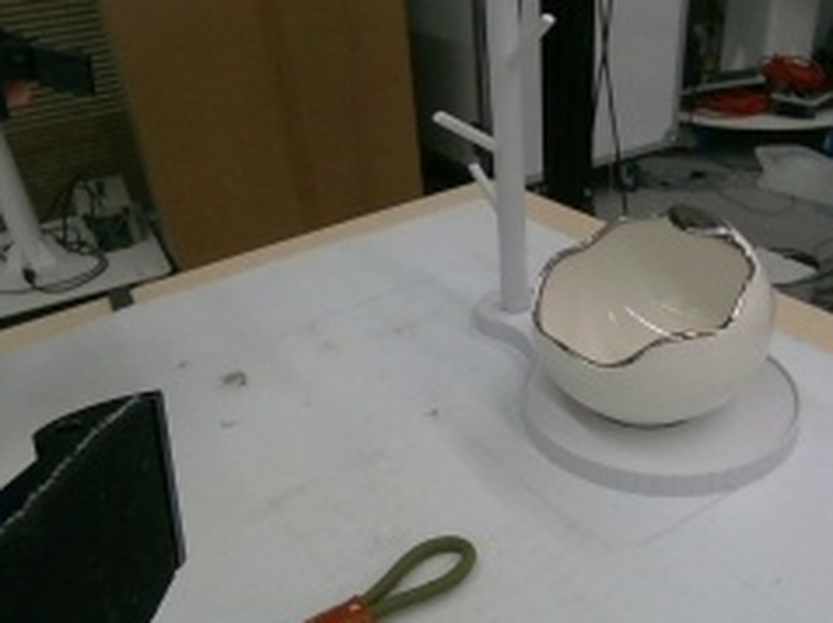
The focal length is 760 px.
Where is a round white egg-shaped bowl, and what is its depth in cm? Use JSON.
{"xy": [652, 309], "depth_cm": 47.1}
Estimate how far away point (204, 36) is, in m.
1.765
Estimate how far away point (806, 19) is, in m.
2.894
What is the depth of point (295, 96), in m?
1.927
